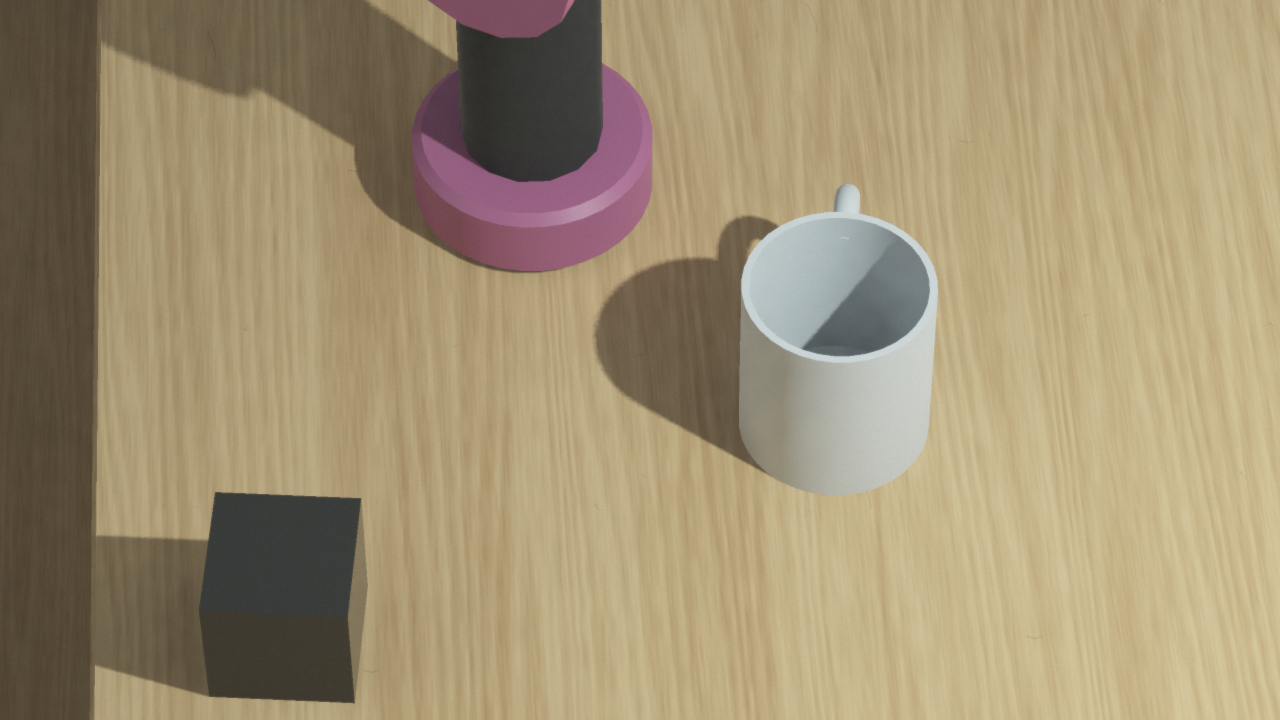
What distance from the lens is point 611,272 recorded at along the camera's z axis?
6.611ft

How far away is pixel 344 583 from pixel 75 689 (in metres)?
0.988

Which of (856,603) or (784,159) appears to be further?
(784,159)

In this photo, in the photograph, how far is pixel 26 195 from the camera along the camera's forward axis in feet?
9.974

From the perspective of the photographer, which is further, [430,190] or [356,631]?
[430,190]

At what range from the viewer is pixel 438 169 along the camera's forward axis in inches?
78.88

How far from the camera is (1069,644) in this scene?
189.8 centimetres

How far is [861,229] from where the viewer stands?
1.928 meters

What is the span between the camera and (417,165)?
2010 millimetres

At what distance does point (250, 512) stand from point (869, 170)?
0.329 meters

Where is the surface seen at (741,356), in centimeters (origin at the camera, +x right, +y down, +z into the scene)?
(3.9, -0.1, 192.8)

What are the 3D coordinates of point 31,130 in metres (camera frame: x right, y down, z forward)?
(-0.375, -0.141, 3.073)

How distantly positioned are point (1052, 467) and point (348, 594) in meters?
0.293

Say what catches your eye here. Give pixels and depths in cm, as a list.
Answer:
- mug [836, 310]: 196.8 cm

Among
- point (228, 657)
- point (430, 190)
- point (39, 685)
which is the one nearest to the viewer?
point (228, 657)

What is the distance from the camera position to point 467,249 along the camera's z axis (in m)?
2.011

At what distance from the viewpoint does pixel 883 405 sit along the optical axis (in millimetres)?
1906

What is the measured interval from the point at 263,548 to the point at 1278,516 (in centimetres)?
39.6
